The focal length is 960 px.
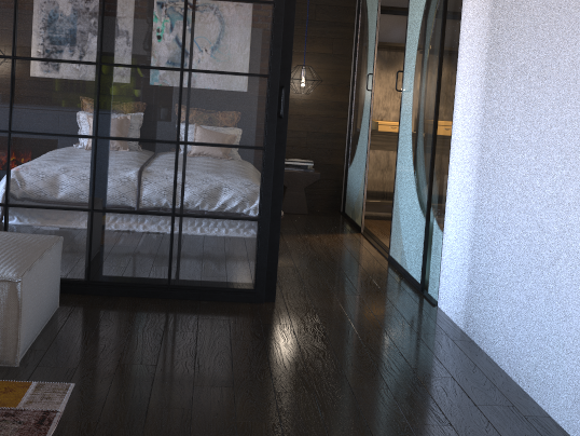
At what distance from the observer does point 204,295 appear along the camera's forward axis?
5026 mm

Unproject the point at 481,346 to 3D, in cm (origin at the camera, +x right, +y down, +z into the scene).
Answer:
(88, 59, 444)

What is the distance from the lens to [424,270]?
562 cm

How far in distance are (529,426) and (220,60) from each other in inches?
96.7

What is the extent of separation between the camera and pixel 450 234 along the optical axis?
511cm

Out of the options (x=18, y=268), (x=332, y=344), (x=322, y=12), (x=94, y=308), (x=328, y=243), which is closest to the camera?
(x=18, y=268)

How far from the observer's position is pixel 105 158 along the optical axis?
490 cm

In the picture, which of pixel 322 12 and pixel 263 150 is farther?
pixel 322 12

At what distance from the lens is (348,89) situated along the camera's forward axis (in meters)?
9.17

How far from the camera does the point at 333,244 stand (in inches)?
285

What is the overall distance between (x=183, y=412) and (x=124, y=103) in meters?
2.06

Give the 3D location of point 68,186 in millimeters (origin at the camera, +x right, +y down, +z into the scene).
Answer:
(-1134, -164, 4911)

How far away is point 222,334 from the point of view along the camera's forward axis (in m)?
4.38

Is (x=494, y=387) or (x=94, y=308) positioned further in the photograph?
(x=94, y=308)

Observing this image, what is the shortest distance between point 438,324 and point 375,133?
4.07m

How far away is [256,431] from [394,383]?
2.68 ft

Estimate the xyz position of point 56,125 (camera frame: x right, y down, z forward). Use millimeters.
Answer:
(-1187, -470, 4862)

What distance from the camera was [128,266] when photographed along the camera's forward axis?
16.4 ft

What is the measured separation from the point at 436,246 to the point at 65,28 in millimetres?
2373

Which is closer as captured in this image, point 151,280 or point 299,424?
point 299,424

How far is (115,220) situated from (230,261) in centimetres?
63

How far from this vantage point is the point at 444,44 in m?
5.54

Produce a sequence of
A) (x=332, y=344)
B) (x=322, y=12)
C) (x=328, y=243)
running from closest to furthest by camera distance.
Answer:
(x=332, y=344) < (x=328, y=243) < (x=322, y=12)
